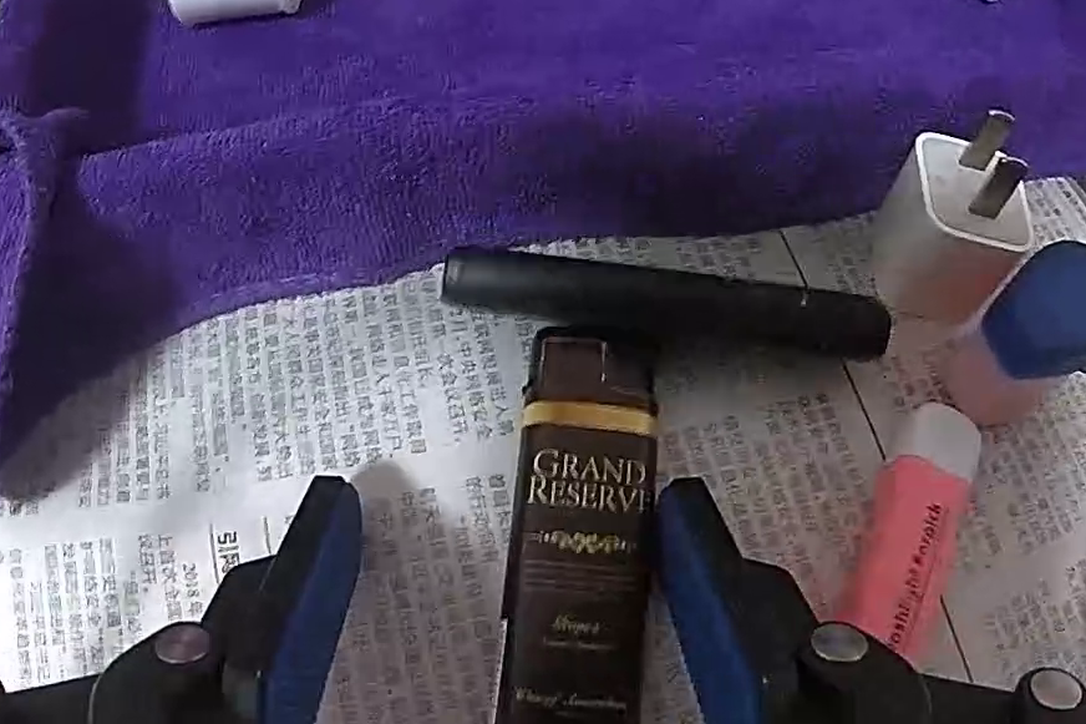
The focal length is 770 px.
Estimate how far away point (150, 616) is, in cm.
11.3
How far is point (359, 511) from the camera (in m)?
0.12
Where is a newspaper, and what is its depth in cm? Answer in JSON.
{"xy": [20, 435], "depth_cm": 12.0}
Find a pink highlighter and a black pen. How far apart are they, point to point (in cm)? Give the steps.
Pink highlighter: pixel (911, 535), depth: about 11.0 cm
Black pen: pixel (661, 298), depth: about 13.0 cm
Gap across the image: about 5.6 cm
Depth gap = 13.0 - 11.0 = 2.0 cm
Total distance = sqrt(gap across the image^2 + depth gap^2) = sqrt(5.6^2 + 2.0^2) = 5.9 cm
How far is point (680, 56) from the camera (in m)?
0.18
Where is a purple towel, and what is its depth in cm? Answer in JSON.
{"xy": [518, 61], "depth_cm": 17.7}
